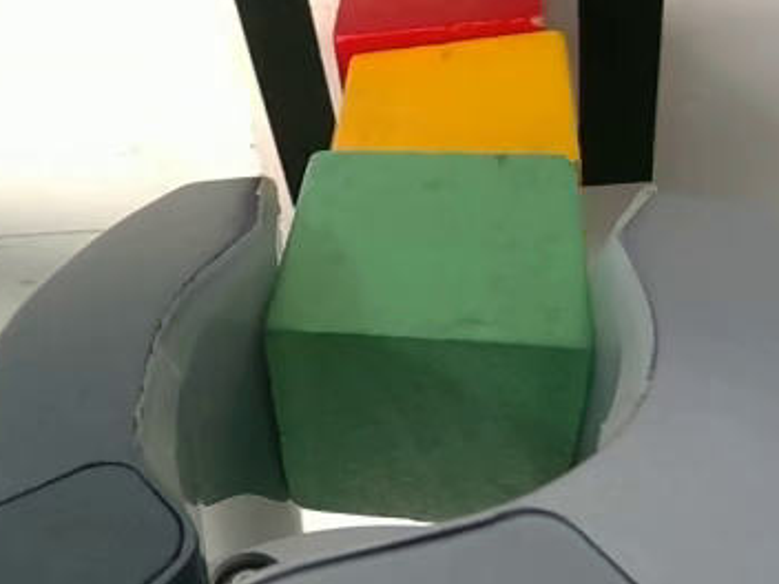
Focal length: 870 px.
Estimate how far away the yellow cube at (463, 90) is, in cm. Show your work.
Real span: about 4.0 cm
Edges: (346, 85), (570, 96)
Span in the image = sqrt((570 - 346)^2 + (96 - 85)^2) = 224 px
Distance from the camera = focal length * real span / span in the image = 870 * 4.0 / 224 = 15.5 cm
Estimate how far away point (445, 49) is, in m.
0.161
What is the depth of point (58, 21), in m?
0.222
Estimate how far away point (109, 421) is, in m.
0.078
